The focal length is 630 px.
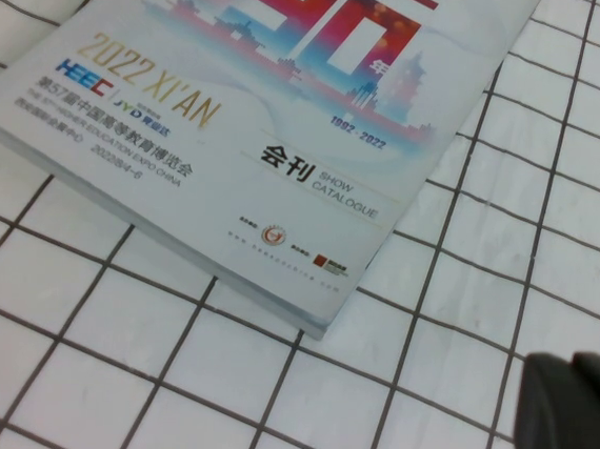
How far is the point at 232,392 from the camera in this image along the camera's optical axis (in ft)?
0.908

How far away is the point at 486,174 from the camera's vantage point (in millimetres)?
358

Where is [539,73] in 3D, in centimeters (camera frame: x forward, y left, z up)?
(40.5, -15.3, 9.7)

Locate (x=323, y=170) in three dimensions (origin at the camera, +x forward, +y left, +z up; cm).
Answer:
(32.9, -1.2, 2.8)

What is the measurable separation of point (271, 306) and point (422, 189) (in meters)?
0.112

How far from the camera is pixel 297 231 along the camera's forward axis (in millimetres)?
306

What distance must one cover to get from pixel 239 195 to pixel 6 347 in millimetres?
123

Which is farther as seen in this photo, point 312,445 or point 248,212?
point 248,212

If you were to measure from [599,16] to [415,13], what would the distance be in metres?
0.142

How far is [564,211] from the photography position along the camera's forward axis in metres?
0.353

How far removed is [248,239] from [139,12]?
0.159 metres

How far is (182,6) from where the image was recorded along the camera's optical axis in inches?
14.71

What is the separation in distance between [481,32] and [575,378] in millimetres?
350

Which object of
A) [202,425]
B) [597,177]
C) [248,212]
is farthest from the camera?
[597,177]

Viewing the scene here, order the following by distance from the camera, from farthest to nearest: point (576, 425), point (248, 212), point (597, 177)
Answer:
point (597, 177)
point (248, 212)
point (576, 425)

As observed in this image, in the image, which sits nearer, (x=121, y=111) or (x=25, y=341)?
(x=25, y=341)

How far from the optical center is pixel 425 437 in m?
0.279

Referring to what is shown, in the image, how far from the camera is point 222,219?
0.305 meters

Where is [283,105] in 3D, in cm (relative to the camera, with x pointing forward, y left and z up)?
(34.8, 0.9, 6.5)

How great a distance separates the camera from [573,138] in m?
0.382

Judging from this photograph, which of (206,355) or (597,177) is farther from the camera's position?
(597,177)

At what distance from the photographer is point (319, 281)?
0.957 ft

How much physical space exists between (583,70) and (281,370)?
0.284 meters
